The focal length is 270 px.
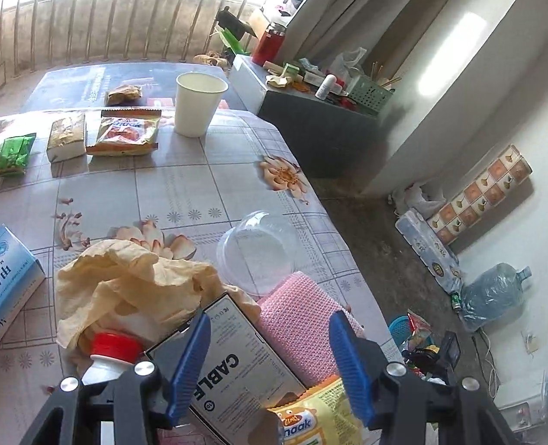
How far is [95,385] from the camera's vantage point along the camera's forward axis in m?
0.060

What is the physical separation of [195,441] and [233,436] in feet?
0.132

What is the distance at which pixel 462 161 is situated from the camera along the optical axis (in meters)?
1.318

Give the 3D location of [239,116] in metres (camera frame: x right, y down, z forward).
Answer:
(-0.064, -0.201, 0.476)

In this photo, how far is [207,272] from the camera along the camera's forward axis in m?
0.205

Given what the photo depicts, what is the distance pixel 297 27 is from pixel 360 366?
3.888 ft

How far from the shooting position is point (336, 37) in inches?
37.85

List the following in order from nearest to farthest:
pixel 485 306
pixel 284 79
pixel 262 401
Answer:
pixel 262 401 → pixel 284 79 → pixel 485 306

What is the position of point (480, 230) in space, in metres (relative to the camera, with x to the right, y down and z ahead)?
(1.237, 0.006, 1.247)

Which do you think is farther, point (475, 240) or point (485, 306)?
point (475, 240)

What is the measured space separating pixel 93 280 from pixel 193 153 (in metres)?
0.228

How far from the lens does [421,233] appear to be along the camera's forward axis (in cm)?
125.6

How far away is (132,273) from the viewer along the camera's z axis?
0.515ft

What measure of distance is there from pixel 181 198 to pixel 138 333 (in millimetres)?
176

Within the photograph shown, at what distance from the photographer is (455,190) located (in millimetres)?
1364

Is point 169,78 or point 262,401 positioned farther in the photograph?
point 169,78

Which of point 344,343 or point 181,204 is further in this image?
point 181,204

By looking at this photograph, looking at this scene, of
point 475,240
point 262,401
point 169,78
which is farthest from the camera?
point 475,240

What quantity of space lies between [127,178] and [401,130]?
1190mm

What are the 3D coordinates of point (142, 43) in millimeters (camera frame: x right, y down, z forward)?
(-926, -1345, 1453)

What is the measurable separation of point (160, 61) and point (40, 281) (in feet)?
6.719

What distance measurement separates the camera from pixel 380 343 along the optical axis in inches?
10.96

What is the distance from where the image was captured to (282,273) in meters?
0.289
